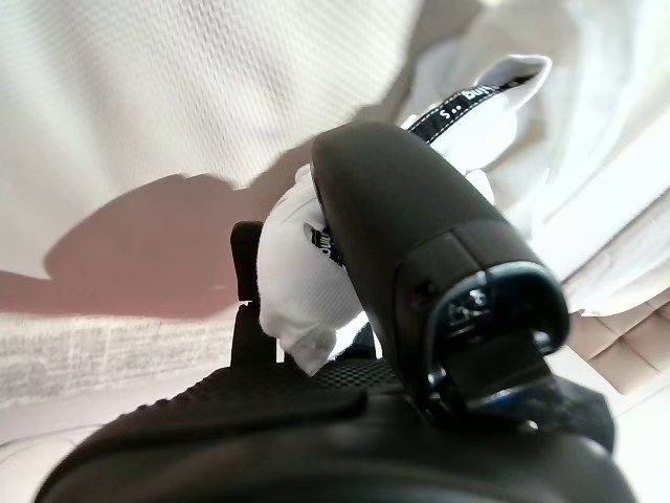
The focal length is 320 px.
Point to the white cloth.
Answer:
(298, 284)

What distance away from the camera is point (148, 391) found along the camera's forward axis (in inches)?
49.85
